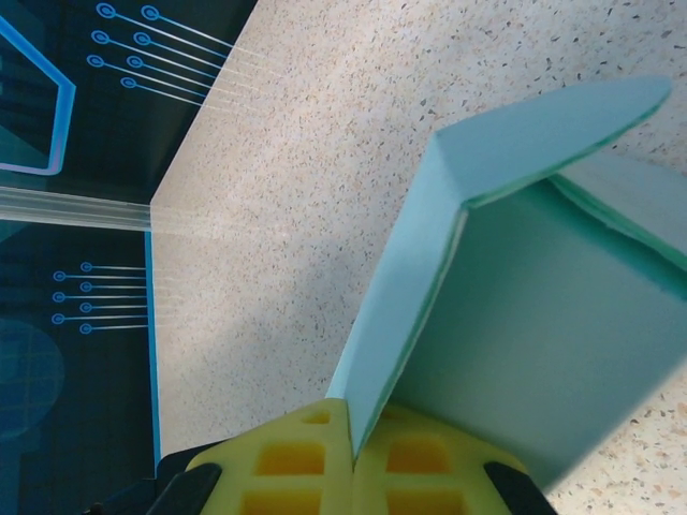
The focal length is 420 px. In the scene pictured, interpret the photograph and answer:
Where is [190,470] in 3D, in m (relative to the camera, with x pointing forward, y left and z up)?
(0.063, 0.023, -0.031)

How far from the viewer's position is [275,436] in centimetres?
7.3

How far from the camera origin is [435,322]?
79 mm

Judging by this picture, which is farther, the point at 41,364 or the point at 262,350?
the point at 41,364

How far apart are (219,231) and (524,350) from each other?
0.441 metres

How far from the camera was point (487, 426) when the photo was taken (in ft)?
0.277

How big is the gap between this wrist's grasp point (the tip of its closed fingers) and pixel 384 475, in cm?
3.3

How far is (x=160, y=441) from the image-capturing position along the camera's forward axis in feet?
2.082

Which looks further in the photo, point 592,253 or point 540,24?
point 540,24

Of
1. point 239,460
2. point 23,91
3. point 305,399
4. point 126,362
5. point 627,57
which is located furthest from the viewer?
point 126,362

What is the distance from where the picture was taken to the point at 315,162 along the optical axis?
32.9cm

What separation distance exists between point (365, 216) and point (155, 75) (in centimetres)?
41.2

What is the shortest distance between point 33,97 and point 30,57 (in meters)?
0.067

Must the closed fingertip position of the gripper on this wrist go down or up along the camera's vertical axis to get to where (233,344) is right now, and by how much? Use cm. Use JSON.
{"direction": "down", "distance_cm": 5.1}

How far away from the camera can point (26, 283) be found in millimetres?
670

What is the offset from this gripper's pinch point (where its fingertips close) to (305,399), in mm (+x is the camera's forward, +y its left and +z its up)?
(227, 32, -71)

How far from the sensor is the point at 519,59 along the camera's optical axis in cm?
19.5

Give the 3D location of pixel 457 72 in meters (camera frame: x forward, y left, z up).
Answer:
(0.222, -0.060, 0.101)

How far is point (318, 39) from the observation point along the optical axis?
33.5cm

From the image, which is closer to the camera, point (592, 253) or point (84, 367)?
point (592, 253)

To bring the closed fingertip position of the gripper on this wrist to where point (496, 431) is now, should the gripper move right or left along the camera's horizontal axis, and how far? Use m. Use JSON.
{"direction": "right", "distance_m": 0.029}

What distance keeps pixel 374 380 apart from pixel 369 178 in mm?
218

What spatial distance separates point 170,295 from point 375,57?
1.583 feet

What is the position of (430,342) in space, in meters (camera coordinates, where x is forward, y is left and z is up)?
(0.080, -0.016, -0.015)

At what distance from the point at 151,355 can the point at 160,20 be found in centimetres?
51.5

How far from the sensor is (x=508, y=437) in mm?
85

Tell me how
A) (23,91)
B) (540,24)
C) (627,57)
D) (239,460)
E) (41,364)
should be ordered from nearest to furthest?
(239,460)
(627,57)
(540,24)
(23,91)
(41,364)
